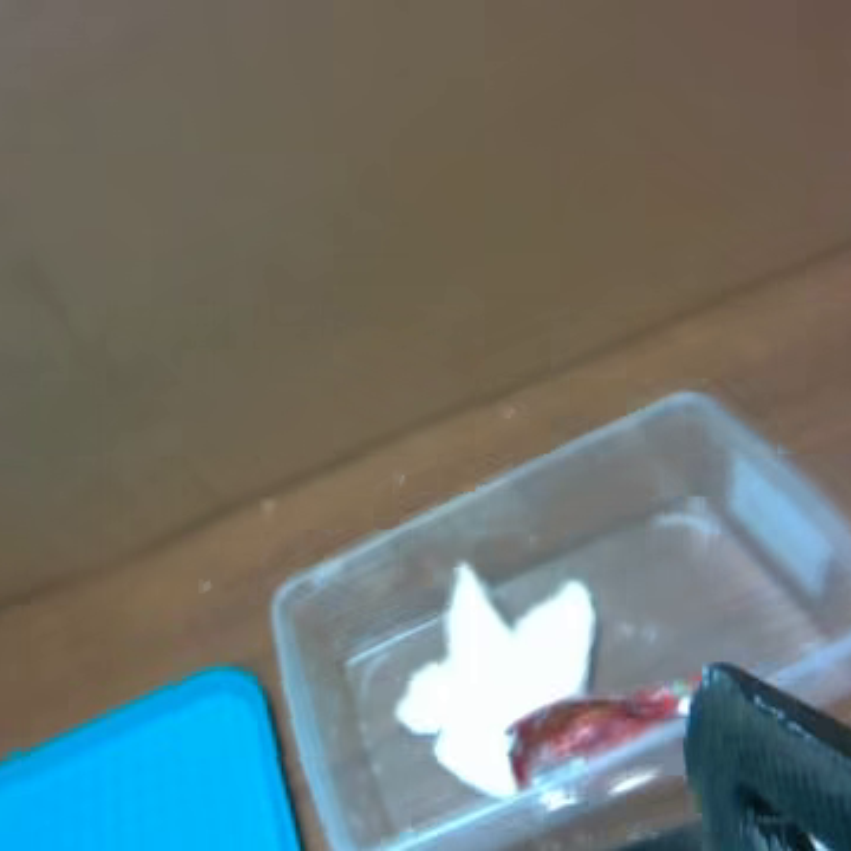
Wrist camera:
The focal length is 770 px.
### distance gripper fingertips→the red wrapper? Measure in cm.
40.9

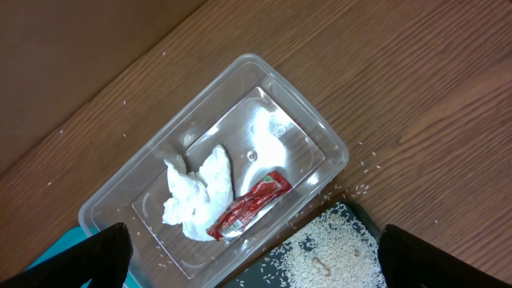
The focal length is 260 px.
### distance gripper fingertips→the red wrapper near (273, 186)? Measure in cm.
29.5

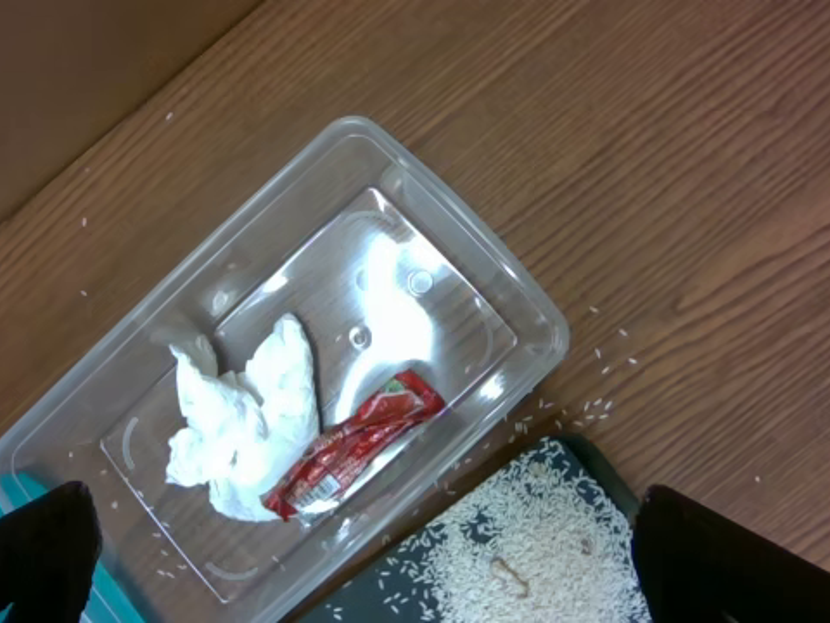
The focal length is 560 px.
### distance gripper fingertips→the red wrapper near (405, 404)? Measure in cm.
29.5

